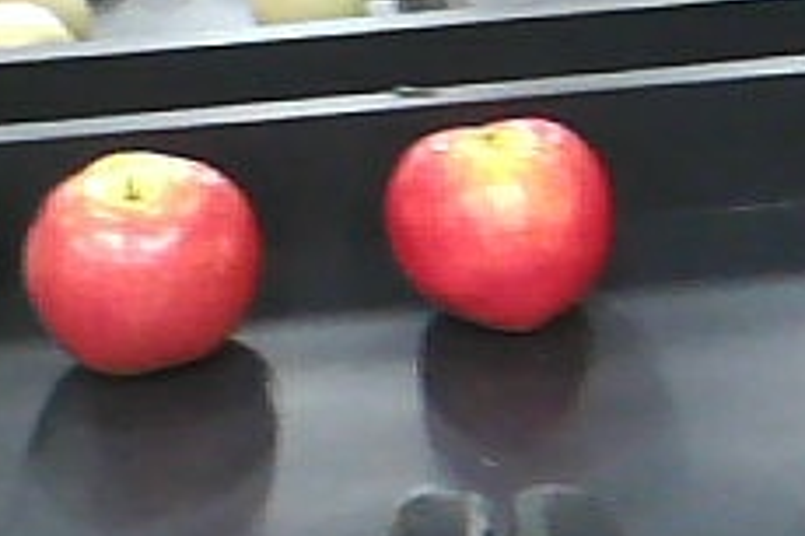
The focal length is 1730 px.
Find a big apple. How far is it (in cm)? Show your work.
Pixel: (141, 257)
Edges: (26, 262), (260, 262)
Size in pixels = 260 - 26 = 234 px
Real size ≈ 9.7 cm
Distance = focal length × real size / size in pixels = 1730 × 9.7 / 234 = 71.7 cm
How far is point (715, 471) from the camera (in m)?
0.64
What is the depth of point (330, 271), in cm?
83.5
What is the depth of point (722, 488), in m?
0.63
